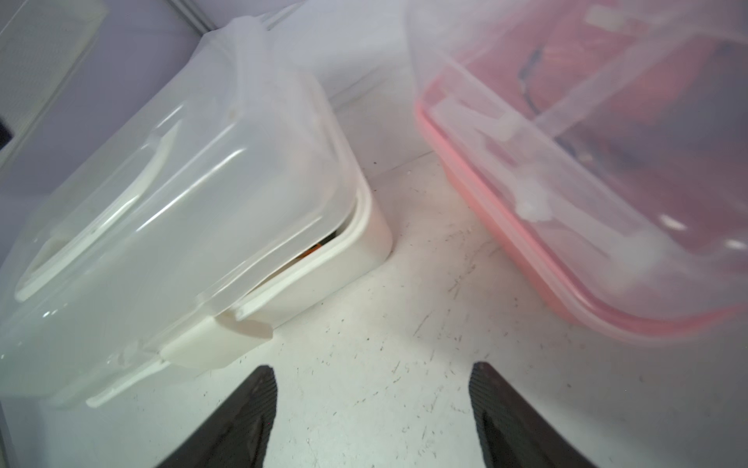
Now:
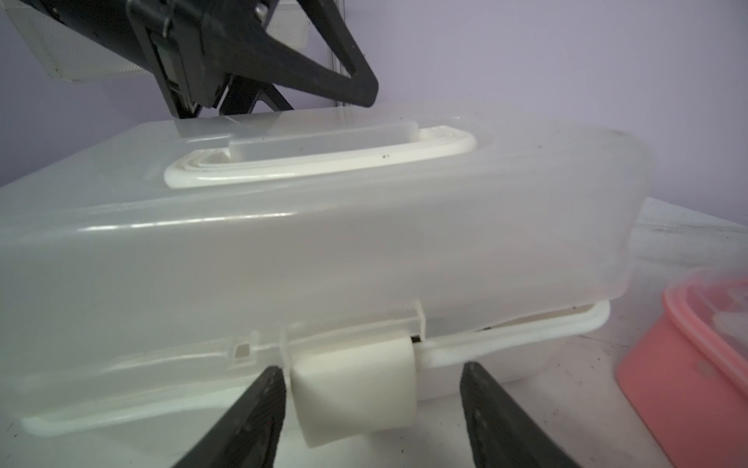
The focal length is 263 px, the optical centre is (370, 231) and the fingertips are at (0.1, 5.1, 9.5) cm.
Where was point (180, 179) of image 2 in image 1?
[23, 293]
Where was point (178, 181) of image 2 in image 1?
[22, 295]
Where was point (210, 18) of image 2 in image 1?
out of view
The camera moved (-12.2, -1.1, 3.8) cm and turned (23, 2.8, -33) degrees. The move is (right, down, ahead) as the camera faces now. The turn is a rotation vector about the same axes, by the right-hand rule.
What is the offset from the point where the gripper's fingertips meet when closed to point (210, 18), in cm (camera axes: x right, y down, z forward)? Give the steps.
Same point in image 1: out of view, so can't triangulate
Estimated depth ~ 10.1 cm
Right of the camera ~ -6.2 cm
Down from the camera ~ -7.7 cm
From the fingertips = (right, down, depth) - fingertips = (-6.2, -7.7, 10.1) - (0.1, 5.1, 9.5) = (-6.3, -12.8, 0.6) cm
If I closed now, would that point be between the fingertips? no
